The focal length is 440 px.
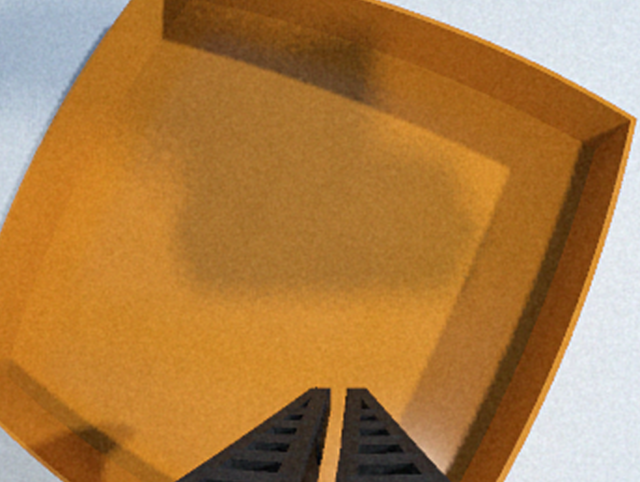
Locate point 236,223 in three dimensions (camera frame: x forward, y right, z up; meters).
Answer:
(0.194, -0.038, 0.008)

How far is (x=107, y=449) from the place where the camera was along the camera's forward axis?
0.600ft

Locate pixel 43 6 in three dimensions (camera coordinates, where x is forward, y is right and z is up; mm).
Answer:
(249, -205, 175)

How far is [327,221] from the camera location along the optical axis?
0.19 meters

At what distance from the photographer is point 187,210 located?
7.81 inches

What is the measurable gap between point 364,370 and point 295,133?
11.0 cm

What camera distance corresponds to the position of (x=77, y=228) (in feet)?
0.67

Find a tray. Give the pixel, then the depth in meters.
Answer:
(292,238), 0.190 meters

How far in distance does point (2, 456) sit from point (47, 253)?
12.8cm

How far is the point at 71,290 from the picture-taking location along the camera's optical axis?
0.655 feet

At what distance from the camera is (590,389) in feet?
0.54

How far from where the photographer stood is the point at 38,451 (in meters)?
0.15

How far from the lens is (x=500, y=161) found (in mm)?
185
